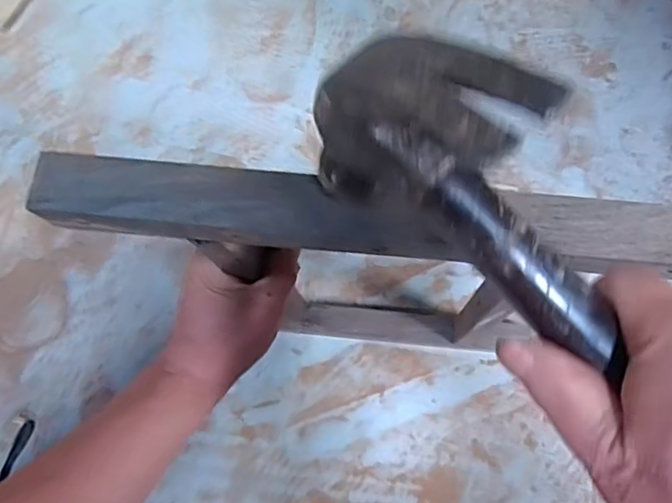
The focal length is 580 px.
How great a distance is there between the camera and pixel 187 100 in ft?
2.434

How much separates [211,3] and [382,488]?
0.621 metres

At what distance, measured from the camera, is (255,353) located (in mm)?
399

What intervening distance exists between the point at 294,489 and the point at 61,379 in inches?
10.81

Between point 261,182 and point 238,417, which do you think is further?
point 238,417

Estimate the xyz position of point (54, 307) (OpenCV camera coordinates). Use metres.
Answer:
(-0.308, 0.062, 0.676)

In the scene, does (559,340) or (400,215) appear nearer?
(559,340)

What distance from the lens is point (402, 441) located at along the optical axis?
0.607m

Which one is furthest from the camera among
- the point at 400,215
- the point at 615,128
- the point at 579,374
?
the point at 615,128

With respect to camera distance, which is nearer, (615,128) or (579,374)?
(579,374)

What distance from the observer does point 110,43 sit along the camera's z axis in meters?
0.780

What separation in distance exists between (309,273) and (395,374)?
0.151 m

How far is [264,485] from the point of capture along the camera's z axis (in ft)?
1.996

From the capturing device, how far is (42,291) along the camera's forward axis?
68.4 centimetres

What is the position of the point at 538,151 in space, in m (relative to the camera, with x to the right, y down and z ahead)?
(0.254, -0.125, 0.700)

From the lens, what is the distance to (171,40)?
2.511 feet

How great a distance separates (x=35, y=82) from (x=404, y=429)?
0.619 m

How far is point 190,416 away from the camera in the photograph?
0.374 metres

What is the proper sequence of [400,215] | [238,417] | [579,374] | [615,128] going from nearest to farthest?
[579,374], [400,215], [238,417], [615,128]

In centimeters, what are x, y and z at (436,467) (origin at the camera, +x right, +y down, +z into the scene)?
(10.6, 22.6, 59.6)

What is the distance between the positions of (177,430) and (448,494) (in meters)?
0.337

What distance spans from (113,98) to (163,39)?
0.327ft

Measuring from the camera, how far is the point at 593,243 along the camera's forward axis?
0.860 feet
